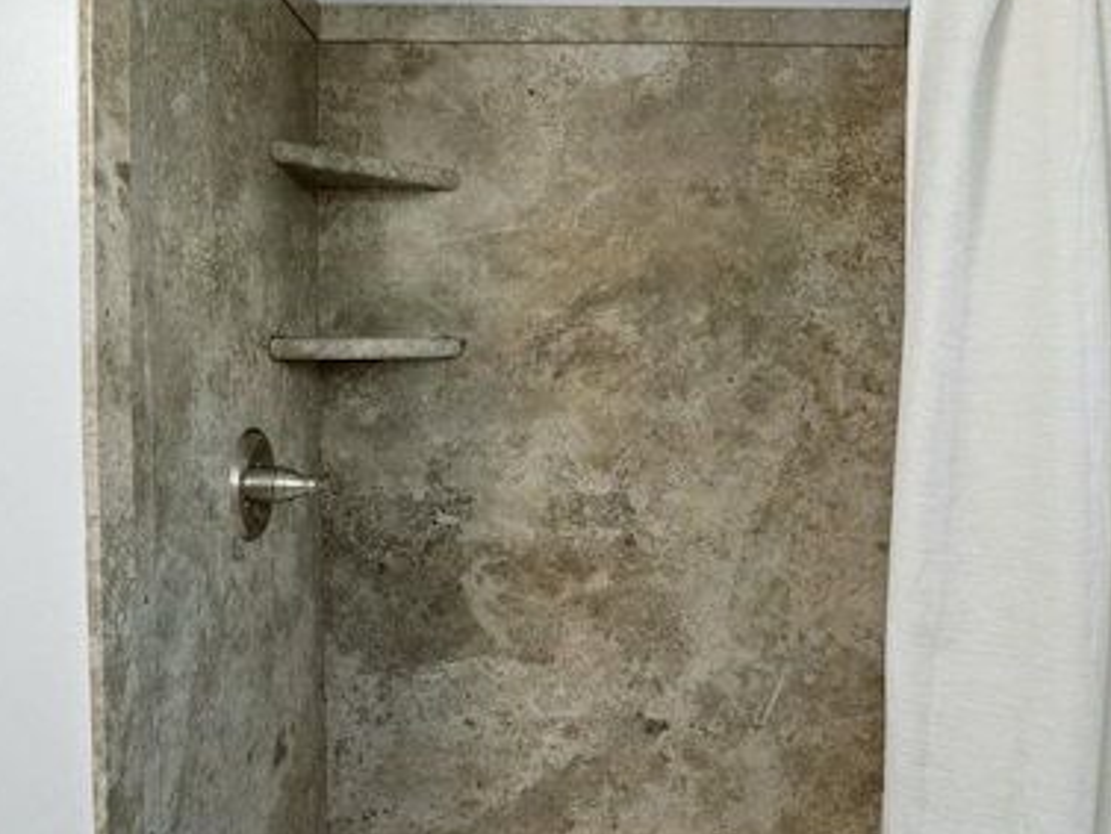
Q1. How far does the lower corner shelf at (366,349) extend at its longest, in meters? Digits only.
A1. 0.3

Q2. Give me a length estimate for the upper corner shelf at (358,169). Answer in meters. Digits only.
A2. 0.3

Q3. So how far away from us is the lower corner shelf at (366,349) in this picture, in meters? Digits only.
A3. 1.6

